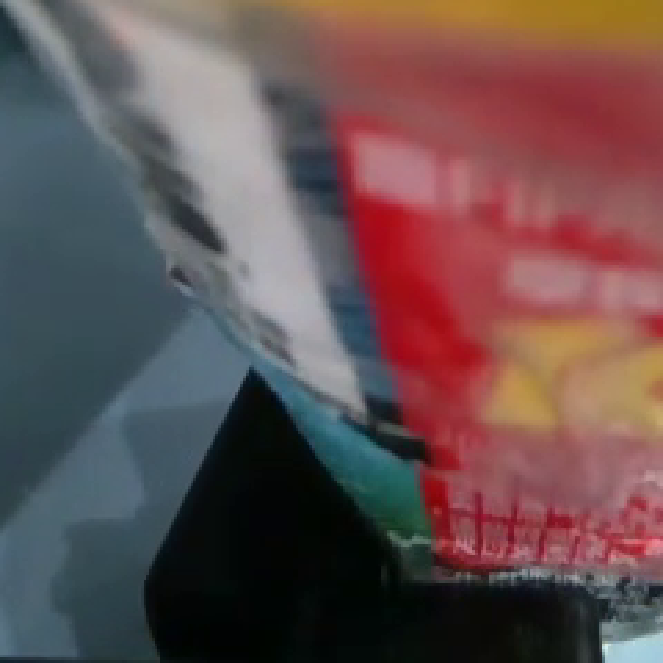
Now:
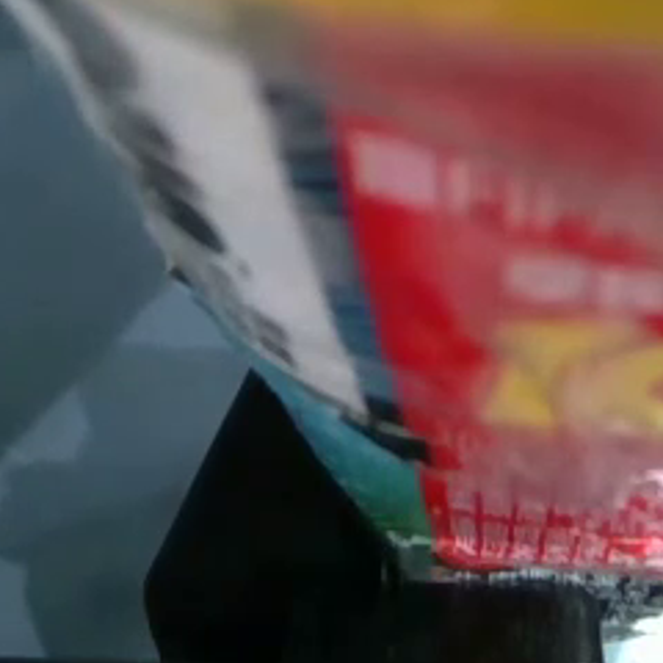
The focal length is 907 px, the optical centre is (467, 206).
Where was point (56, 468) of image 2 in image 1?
[75, 511]
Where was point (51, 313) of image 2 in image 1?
[66, 365]
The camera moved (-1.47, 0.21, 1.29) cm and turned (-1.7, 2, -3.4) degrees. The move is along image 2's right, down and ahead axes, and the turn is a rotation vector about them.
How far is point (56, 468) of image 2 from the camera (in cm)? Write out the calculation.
Match in image 1: (75, 511)
Lens distortion: small
Corrected for the turn = (75, 511) rotated by (1.7, -2, 3.4) degrees = (24, 461)
Disparity in x = 24 − 56 = -32 px
Pixels from centre = 24 − 467 = -443 px
Depth = (focal length × move right − pixels from centre × move ahead) / disparity = (907 × (-1.47) − (-443) × 1.29) / (-32) = (-1333.29 − (-571.47)) / (-32) = -761.82 / (-32) = 23.8 cm
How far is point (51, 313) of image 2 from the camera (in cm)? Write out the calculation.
Match in image 1: (66, 365)
Lens distortion: small
Corrected for the turn = (66, 365) rotated by (1.7, -2, 3.4) degrees = (21, 315)
Disparity in x = 21 − 51 = -30 px
Pixels from centre = 21 − 467 = -446 px
Depth = (focal length × move right − pixels from centre × move ahead) / disparity = (907 × (-1.47) − (-446) × 1.29) / (-30) = (-1333.29 − (-575.34)) / (-30) = -757.95 / (-30) = 25.3 cm
